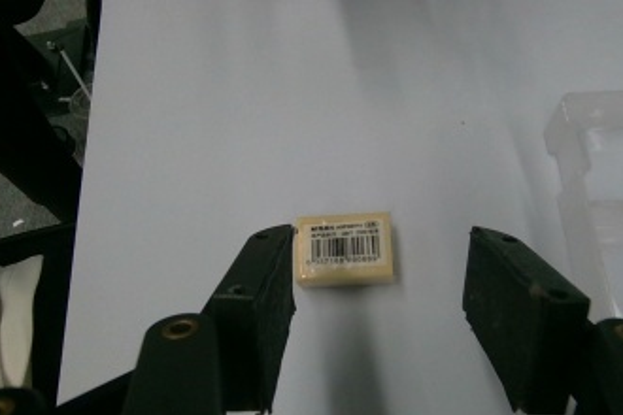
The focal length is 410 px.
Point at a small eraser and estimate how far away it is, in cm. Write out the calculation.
Location: (344, 242)
Endpoints: (340, 216), (344, 284)
Size in the image = √((344 − 340)² + (284 − 216)²) = 68 px
Real size ≈ 2.3 cm
Distance from the camera = focal length × real size ÷ size in the image = 410 × 2.3 ÷ 68 = 13.9 cm
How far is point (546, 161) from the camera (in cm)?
15.6
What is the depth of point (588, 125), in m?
0.15
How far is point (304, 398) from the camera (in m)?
0.13
